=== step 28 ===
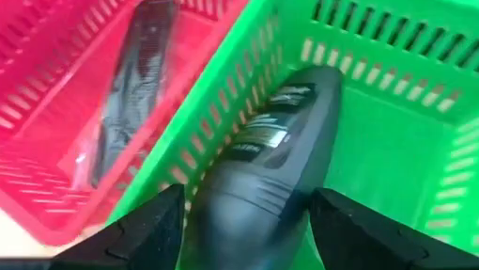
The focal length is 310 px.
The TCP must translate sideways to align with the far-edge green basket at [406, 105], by 3.3 inches to the right.
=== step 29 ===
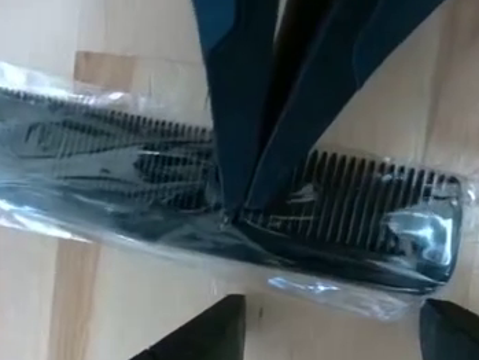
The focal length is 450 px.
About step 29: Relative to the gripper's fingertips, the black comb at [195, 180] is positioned 1.3 inches to the left, 1.2 inches up and 0.3 inches forward.
